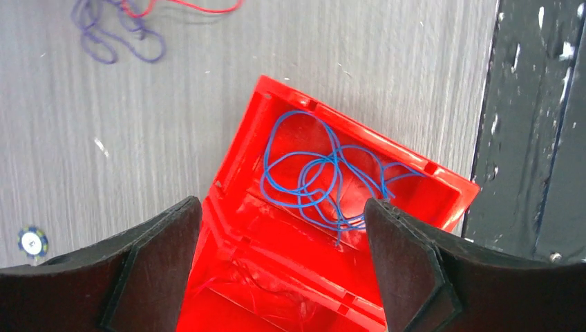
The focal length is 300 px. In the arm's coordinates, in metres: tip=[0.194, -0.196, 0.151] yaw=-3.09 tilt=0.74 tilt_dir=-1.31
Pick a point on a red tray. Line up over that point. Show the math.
Red tray: at (312, 292)
Where the gripper would land: (314, 164)
Error right in the image: about 0.008 m
Error up in the image: about -0.086 m
Image right, in the arm's axes = (cos(yaw), sin(yaw)) = (cos(-3.09), sin(-3.09)) = (-0.999, -0.052)
Image up, in the arm's axes = (-sin(yaw), cos(yaw)) = (0.052, -0.999)
Move = error right * image right + error up * image up = 0.008 * (-0.999, -0.052) + (-0.086) * (0.052, -0.999) = (-0.012, 0.085) m
New position = tip + move = (0.194, -0.196) + (-0.012, 0.085) = (0.182, -0.111) m
Distance to move = sqrt((-0.012)^2 + 0.085^2) = 0.086 m
Lined up to begin with (within 0.02 m)? 0.086 >= 0.02, so no
